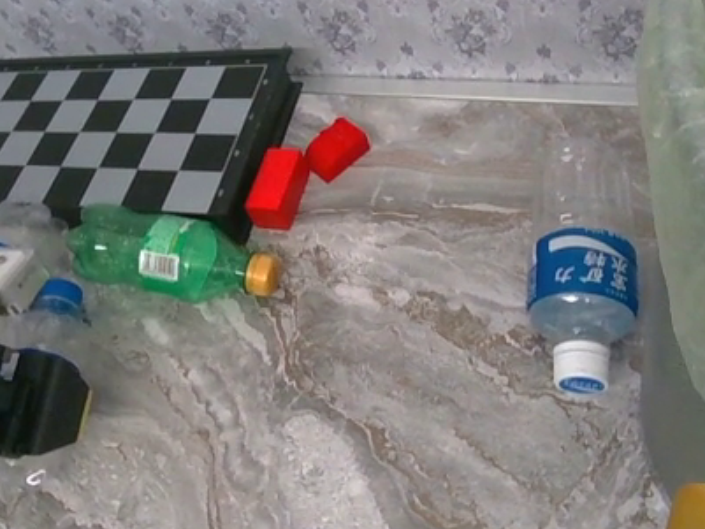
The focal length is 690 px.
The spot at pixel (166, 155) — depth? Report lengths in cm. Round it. Approximately 56cm.
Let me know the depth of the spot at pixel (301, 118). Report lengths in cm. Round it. It's roughly 61cm from the lens.
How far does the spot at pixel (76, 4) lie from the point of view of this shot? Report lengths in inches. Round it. It's roughly 26in from the lens.
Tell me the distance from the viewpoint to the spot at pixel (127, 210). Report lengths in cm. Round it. The camera is 52cm from the spot at pixel (127, 210).
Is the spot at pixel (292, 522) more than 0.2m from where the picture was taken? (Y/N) Y
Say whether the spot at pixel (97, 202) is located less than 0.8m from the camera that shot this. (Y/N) Y
